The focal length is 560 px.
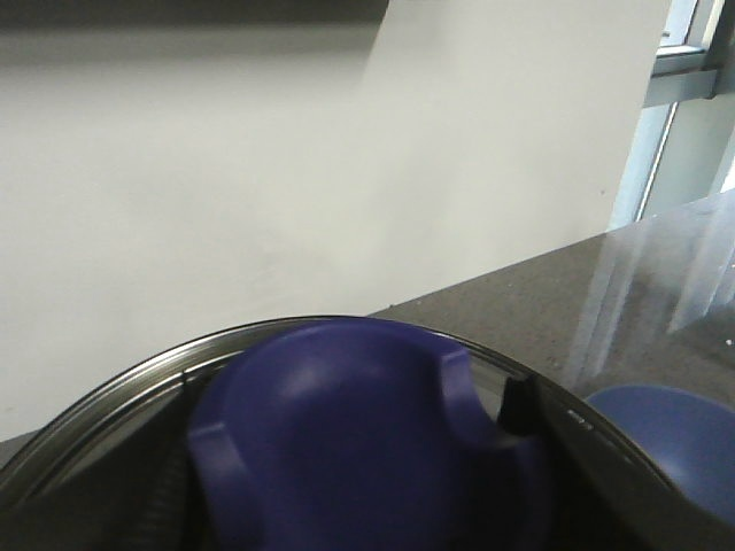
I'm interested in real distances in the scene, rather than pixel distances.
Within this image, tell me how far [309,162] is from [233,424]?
37.0 centimetres

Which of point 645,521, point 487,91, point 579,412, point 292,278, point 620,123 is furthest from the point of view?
point 620,123

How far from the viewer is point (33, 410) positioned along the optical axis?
40.9 centimetres

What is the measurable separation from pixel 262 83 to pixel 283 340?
0.322m

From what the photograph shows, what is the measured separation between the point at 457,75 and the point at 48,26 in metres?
0.314

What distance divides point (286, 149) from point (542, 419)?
1.196ft

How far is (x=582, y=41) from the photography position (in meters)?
0.571

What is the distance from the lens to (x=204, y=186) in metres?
0.405

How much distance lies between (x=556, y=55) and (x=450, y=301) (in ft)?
0.875

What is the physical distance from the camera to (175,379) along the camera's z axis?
0.605ft

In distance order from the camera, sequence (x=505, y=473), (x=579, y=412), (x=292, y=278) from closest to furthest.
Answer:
1. (x=505, y=473)
2. (x=579, y=412)
3. (x=292, y=278)

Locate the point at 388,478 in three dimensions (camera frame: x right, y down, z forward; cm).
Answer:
(0.4, 3.9, 9.8)

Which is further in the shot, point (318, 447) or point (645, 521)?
point (318, 447)

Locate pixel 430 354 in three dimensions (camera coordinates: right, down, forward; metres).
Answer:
(0.012, 0.019, 0.106)

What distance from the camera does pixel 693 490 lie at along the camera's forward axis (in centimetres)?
39.4

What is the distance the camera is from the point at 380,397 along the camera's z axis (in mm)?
106

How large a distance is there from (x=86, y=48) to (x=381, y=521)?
326mm

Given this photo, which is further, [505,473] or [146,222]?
[146,222]

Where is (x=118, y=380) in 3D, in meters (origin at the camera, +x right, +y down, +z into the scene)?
(-0.078, 0.040, 0.177)

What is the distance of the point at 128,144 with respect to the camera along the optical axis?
14.25 inches

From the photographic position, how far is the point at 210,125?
0.388 meters

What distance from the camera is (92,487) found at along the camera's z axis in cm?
7.2

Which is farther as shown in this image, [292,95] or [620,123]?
[620,123]
